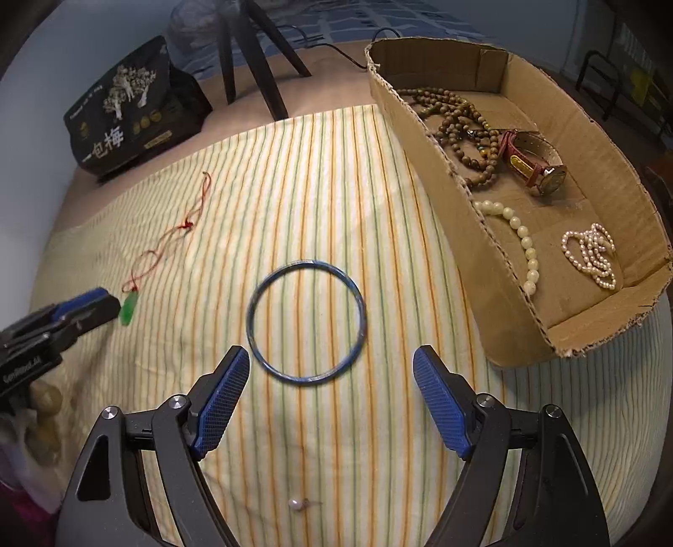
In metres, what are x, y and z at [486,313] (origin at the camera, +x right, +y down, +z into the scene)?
(0.073, 0.016, 0.105)

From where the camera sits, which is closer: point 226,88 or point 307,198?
point 307,198

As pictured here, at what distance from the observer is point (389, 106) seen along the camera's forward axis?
0.14 metres

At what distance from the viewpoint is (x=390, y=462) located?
11.0cm

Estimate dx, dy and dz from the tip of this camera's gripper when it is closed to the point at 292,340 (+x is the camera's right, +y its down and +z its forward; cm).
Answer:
(-2.3, -0.2, 1.3)

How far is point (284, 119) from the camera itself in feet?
0.77

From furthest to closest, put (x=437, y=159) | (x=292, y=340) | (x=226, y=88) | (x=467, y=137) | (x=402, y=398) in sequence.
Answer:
1. (x=226, y=88)
2. (x=467, y=137)
3. (x=292, y=340)
4. (x=402, y=398)
5. (x=437, y=159)

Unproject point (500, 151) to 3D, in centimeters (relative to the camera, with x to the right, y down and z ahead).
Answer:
(12.4, -9.4, 14.3)

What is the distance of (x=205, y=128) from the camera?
0.26 m

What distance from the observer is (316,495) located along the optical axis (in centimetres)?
10.8

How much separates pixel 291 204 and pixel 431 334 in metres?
0.12

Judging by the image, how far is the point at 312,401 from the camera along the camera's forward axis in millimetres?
129

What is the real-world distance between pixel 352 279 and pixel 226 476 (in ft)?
0.49

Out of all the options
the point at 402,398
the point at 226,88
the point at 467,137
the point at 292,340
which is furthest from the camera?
the point at 226,88

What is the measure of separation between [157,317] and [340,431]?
0.15 meters

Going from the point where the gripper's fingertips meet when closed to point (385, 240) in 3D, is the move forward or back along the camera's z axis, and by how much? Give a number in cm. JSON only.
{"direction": "forward", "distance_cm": 2.4}

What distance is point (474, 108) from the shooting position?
0.16m

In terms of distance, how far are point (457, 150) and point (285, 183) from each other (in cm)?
13.2

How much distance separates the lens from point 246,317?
0.491 ft

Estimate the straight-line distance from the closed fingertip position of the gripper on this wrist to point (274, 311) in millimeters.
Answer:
44

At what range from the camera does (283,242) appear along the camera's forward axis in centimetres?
16.6

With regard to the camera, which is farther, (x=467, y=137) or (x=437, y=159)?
(x=467, y=137)

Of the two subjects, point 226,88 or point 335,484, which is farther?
point 226,88

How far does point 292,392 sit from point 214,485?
0.09 metres

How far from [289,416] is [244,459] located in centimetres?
4.3

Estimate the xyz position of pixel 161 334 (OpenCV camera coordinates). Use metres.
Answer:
(-0.125, 0.041, 0.158)

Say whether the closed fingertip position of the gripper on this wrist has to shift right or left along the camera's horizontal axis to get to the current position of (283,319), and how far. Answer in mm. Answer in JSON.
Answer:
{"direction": "left", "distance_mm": 29}
